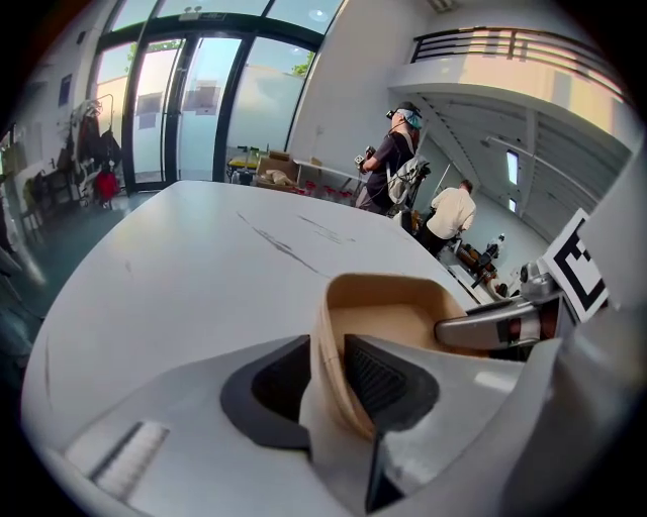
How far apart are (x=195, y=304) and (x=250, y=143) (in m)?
2.49

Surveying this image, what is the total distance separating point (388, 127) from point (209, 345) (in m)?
3.03

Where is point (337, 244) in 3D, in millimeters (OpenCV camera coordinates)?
(19, -28, 264)

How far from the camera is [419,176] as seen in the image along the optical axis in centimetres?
86.5

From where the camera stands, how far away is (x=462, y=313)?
14.4 cm

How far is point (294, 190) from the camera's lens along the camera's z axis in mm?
1445

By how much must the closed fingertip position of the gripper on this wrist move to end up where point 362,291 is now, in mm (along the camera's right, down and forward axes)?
(29, -22, 41)

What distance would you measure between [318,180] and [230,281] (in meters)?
2.00

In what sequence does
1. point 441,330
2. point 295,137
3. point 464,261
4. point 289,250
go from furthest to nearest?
point 464,261, point 295,137, point 289,250, point 441,330

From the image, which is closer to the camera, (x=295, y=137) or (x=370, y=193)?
(x=370, y=193)

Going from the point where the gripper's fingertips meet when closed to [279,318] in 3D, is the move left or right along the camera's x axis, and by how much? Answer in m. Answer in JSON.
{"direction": "left", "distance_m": 0.051}

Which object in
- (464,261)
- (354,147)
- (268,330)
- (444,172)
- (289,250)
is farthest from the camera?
(464,261)

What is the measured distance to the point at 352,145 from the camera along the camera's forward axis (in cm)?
196.0

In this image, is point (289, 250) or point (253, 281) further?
point (289, 250)

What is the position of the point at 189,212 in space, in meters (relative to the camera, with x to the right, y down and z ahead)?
(-0.234, -0.082, 0.202)

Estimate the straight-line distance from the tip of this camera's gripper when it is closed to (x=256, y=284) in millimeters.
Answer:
96

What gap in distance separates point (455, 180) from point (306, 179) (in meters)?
4.40

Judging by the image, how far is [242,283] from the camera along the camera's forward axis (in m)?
0.15

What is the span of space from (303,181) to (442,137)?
318.6 centimetres

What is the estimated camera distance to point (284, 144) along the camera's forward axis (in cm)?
186.0

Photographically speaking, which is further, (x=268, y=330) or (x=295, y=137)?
(x=295, y=137)

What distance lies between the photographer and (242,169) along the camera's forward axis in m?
1.25

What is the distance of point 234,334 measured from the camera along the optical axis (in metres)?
0.11

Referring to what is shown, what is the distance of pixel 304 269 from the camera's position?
0.19 m

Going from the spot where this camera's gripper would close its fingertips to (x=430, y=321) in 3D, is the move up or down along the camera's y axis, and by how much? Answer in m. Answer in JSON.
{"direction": "down", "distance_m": 0.024}

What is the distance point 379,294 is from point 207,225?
0.26 meters

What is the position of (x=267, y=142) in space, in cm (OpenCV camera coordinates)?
(-83.9, -168.3, 176.6)
